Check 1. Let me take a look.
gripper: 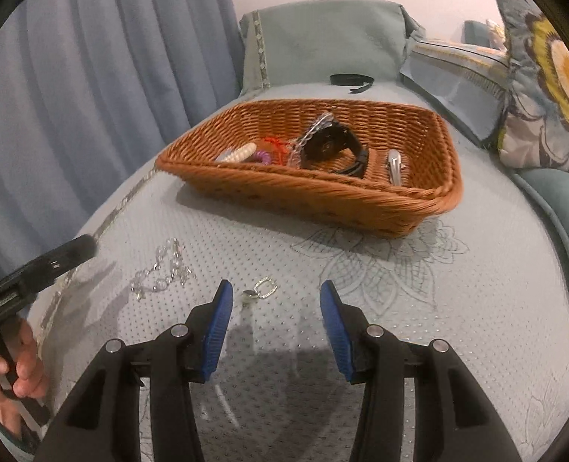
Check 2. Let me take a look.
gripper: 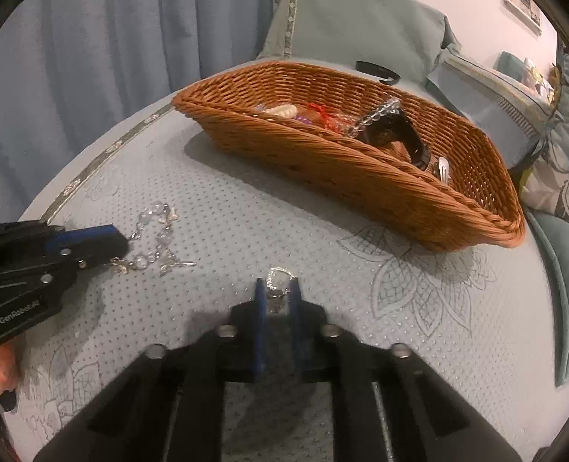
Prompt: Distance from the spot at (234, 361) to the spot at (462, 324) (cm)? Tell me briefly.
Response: ~14.4 cm

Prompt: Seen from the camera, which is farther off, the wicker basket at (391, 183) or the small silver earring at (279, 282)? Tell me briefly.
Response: My answer is the small silver earring.

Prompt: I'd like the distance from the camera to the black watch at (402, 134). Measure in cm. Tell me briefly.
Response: Approximately 17.1 cm.

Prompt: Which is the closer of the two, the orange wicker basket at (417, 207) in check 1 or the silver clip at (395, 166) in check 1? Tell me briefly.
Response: I'd say the orange wicker basket.

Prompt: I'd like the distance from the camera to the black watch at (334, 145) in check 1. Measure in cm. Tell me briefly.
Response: The black watch at (334, 145) in check 1 sits about 21.7 cm away.

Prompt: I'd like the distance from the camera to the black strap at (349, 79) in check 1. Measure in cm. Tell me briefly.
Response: 75.4 cm from the camera.

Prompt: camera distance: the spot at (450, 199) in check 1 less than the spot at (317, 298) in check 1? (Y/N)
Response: Y.

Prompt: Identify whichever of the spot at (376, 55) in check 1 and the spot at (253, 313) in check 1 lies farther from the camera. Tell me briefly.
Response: The spot at (376, 55) in check 1 is the more distant one.

